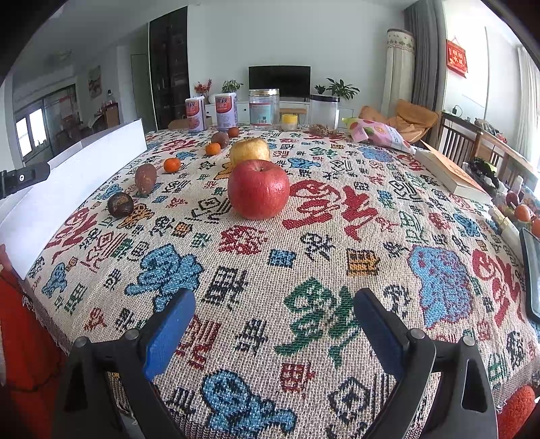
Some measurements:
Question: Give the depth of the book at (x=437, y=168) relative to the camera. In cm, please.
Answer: 33.5 centimeters

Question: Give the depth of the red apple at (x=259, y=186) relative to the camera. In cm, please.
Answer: 19.0 centimeters

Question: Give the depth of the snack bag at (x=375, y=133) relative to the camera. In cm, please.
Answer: 44.2 centimeters

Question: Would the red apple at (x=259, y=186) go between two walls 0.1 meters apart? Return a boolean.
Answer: True

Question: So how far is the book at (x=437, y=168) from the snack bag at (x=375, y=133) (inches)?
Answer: 7.3 inches

